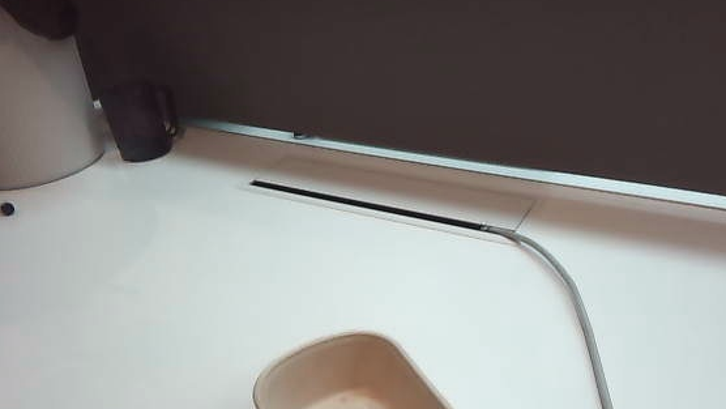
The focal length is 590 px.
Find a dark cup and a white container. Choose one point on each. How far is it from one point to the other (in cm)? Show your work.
Dark cup: pixel (139, 119), depth ≈ 85.6 cm
White container: pixel (30, 105), depth ≈ 79.2 cm
Difference in the image plane ≈ 11.6 cm
Depth difference = 85.6 - 79.2 = 6.4 cm
Straight-line distance = √(difference in the image plane² + depth difference²) = √(11.6² + 6.4²) = 13.2 cm
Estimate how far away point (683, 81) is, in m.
0.58
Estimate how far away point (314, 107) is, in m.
0.82
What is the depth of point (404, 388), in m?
0.44
